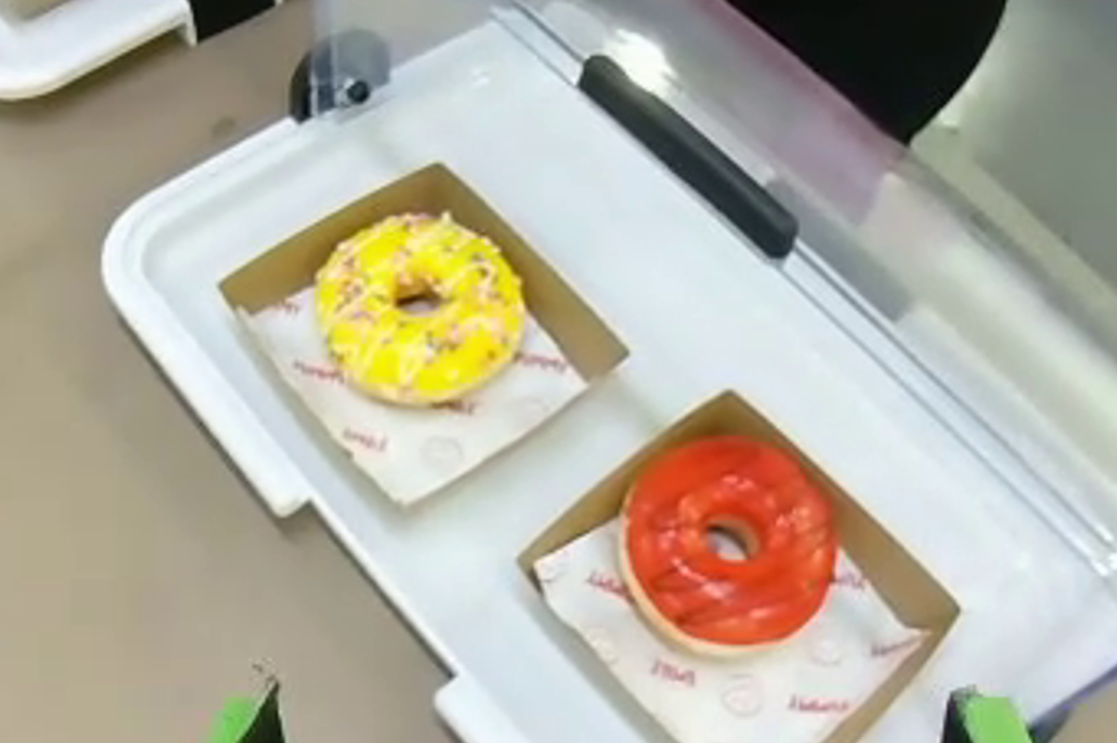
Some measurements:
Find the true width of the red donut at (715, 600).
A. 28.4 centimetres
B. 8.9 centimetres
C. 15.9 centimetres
B. 8.9 centimetres
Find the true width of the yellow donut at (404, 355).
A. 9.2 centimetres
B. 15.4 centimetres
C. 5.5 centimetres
A. 9.2 centimetres
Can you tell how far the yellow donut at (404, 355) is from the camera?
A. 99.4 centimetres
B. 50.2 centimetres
B. 50.2 centimetres
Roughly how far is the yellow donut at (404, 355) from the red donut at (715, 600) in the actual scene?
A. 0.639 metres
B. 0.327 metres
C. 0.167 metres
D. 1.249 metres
C. 0.167 metres
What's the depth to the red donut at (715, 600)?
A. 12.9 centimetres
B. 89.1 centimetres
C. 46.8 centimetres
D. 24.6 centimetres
C. 46.8 centimetres
